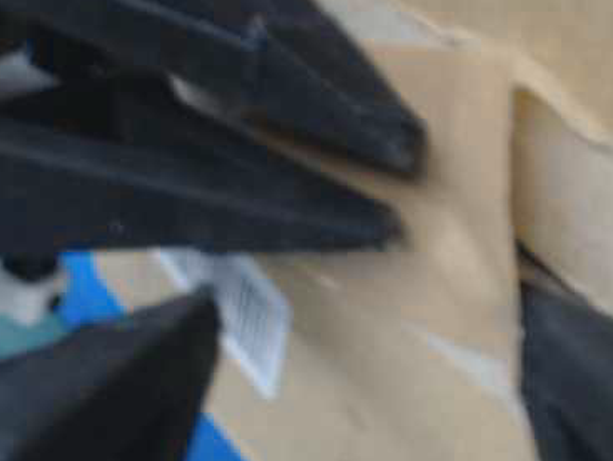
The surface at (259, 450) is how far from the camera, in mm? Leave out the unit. 243
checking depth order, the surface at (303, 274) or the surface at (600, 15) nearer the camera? surface at (600, 15)
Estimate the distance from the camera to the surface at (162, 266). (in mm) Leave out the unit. 261
